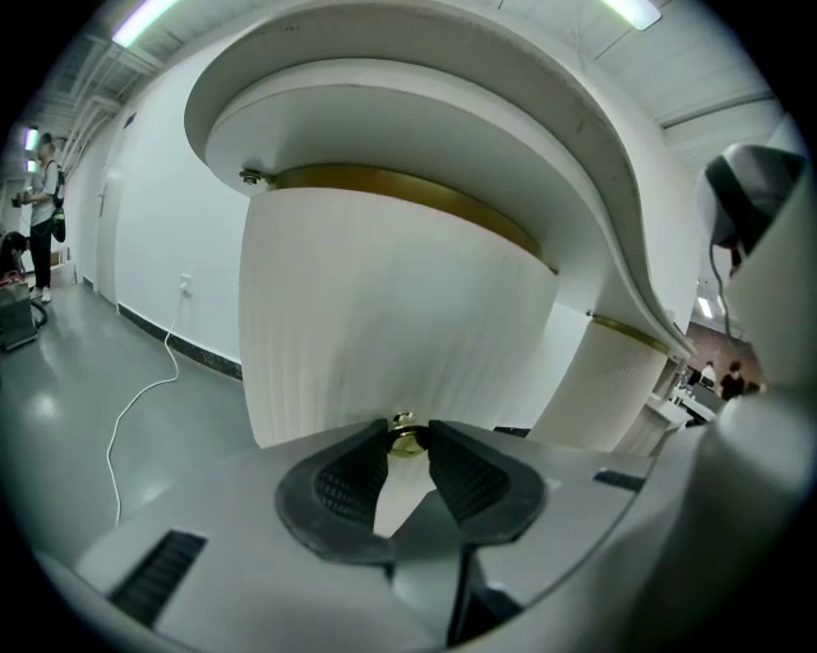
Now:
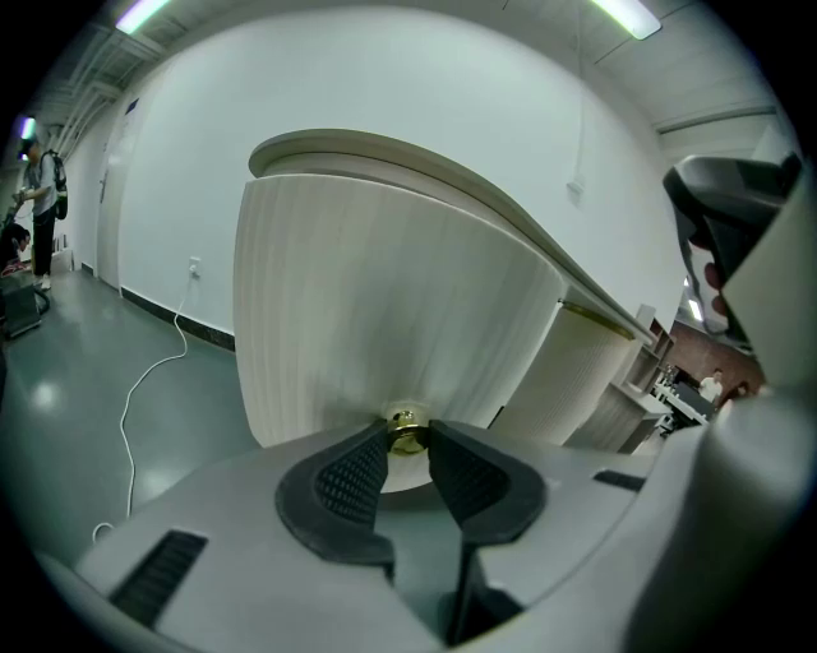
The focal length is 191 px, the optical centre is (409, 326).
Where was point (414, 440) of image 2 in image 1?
on the gripper
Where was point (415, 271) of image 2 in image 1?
moved
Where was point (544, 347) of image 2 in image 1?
[574, 368]
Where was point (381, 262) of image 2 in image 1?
moved
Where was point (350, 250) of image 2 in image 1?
moved
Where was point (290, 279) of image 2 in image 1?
moved
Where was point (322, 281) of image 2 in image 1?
moved
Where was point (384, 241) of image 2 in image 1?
moved
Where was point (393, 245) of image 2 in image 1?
moved
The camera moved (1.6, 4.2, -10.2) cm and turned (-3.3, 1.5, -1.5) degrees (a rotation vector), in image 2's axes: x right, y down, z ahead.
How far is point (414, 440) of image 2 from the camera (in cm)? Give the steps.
Match in image 1: it moves with the camera, so can't triangulate
Depth by eye ≈ 10.1 cm
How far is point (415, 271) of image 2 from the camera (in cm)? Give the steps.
Match in image 1: it moved, so can't triangulate
Depth by eye ≈ 9.4 cm
